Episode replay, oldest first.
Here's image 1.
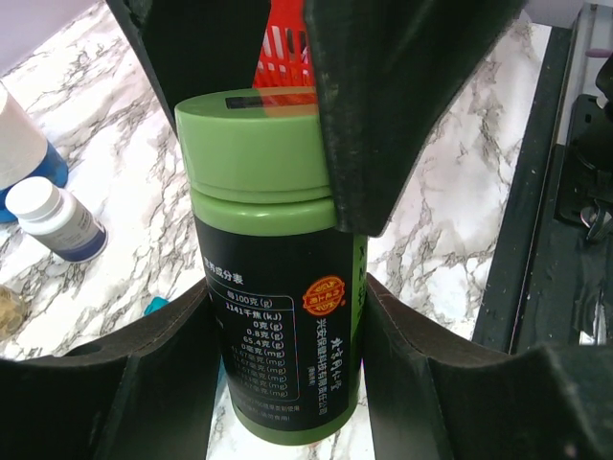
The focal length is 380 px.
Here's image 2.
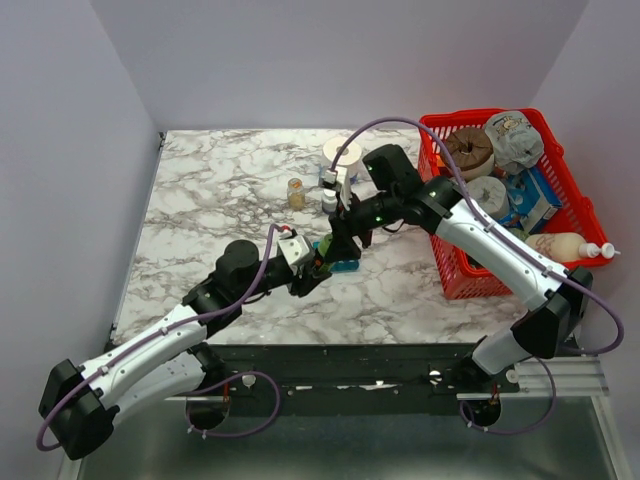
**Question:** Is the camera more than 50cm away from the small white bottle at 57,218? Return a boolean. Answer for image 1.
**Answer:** False

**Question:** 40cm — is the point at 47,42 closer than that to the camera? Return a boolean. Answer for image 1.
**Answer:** False

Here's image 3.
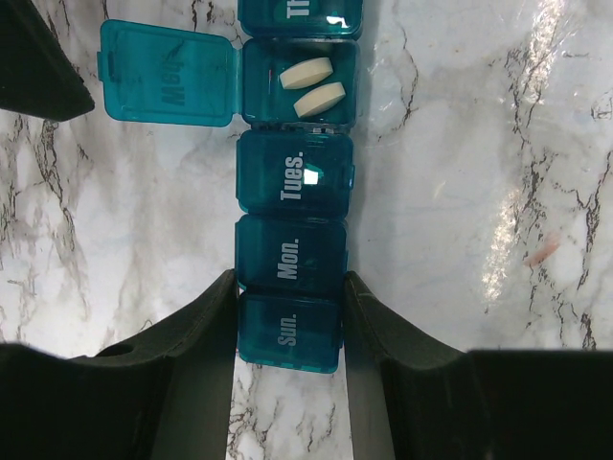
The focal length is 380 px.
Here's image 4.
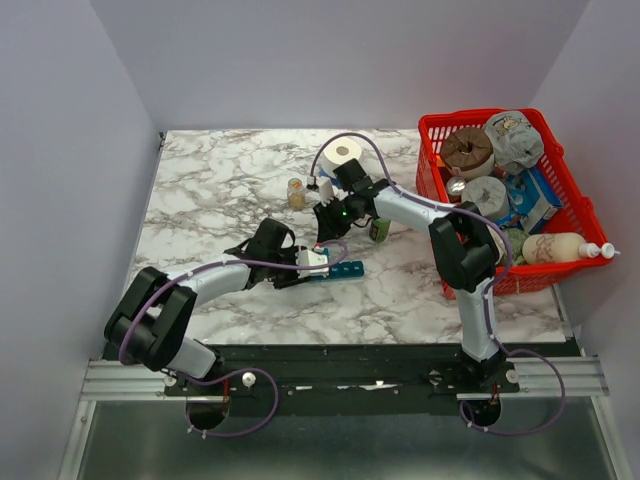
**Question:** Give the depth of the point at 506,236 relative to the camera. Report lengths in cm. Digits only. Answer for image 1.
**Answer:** 37.9

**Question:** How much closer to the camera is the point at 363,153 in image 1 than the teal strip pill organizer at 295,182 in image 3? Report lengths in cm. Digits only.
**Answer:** 5.2

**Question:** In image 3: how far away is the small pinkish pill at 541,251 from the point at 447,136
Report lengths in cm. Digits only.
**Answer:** 5.4

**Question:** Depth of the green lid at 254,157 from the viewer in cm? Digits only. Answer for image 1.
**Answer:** 7.7

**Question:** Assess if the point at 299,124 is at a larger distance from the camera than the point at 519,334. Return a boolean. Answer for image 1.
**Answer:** False

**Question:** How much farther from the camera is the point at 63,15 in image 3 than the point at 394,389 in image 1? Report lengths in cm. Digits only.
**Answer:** 7.4

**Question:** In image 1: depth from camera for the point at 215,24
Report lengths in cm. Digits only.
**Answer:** 11.1

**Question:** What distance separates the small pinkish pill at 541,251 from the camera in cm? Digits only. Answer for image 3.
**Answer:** 13.4

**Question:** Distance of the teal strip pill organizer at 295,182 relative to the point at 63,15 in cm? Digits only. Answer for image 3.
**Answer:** 13.0

